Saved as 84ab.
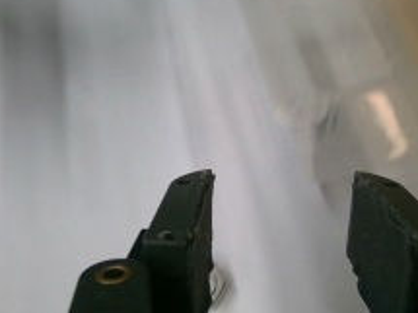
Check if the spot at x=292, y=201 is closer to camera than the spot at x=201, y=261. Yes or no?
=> no
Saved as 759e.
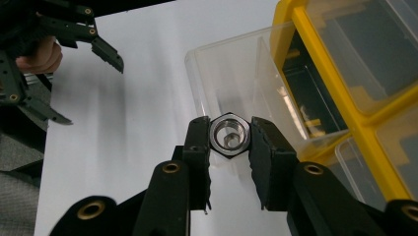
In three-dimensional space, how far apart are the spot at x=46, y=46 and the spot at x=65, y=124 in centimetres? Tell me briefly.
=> Roughly 10cm.
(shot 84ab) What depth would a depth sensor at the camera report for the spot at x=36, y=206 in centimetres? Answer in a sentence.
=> The camera is 24cm from the spot at x=36, y=206.
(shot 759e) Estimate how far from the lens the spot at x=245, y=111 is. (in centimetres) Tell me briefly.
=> Approximately 29cm.
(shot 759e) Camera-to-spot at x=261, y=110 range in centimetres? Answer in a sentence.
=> The camera is 29cm from the spot at x=261, y=110.
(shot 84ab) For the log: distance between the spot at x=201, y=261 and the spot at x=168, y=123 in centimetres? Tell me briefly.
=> Roughly 19cm in a straight line.
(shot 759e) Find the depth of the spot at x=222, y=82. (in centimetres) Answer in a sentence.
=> It's about 27cm away.
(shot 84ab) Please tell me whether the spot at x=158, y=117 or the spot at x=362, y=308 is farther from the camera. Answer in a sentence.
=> That would be the spot at x=158, y=117.
